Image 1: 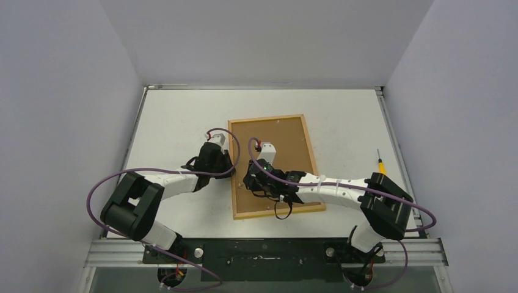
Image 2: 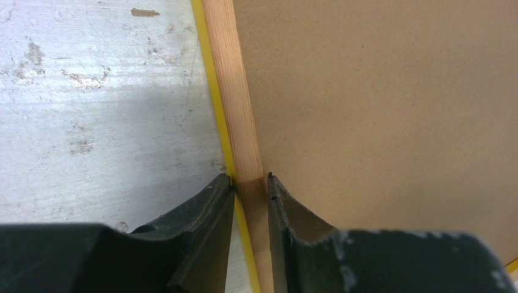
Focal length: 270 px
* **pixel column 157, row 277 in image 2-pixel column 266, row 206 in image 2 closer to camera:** Pixel column 157, row 277 in image 2.
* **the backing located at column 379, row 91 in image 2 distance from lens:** 18.2 centimetres.
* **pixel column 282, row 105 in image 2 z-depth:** 15.7 centimetres.
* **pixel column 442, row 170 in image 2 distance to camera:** 22.1 centimetres.
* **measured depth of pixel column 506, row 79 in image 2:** 23.4 centimetres.
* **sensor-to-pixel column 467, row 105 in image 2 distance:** 22.0 centimetres.
